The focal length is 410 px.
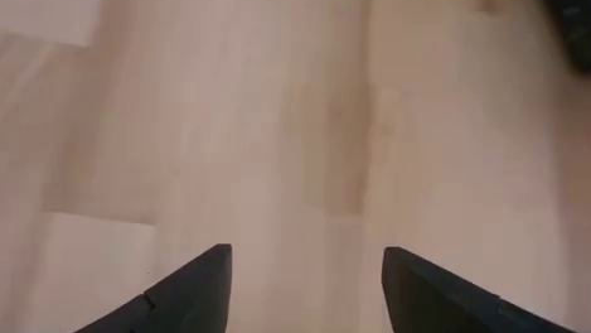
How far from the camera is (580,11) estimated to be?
0.803 ft

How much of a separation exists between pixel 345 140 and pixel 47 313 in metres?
0.146

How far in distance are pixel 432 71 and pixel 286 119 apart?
8.9 centimetres

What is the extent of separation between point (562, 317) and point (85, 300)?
0.214 meters

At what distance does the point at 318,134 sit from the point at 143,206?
0.086 meters

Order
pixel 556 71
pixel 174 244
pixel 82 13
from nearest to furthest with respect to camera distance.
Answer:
pixel 174 244 < pixel 82 13 < pixel 556 71

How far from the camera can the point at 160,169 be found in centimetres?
17.5

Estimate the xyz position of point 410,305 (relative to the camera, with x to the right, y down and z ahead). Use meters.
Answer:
(0.025, 0.030, 0.088)

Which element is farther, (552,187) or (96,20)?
(552,187)

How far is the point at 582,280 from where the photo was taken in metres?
0.205

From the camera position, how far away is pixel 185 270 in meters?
0.085

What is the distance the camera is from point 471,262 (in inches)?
7.63

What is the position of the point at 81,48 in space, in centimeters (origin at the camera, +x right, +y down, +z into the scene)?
(-9.8, -5.4, 18.5)

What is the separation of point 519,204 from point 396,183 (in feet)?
0.222

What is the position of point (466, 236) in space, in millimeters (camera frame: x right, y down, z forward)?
(82, 34, 198)

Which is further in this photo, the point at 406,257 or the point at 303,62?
the point at 303,62

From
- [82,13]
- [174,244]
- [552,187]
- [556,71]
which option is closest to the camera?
[174,244]

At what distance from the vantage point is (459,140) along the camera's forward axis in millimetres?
215

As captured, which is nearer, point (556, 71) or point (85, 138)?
point (85, 138)

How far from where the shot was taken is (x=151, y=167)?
0.174 metres

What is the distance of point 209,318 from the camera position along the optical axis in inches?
3.18

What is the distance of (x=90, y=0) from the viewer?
194mm
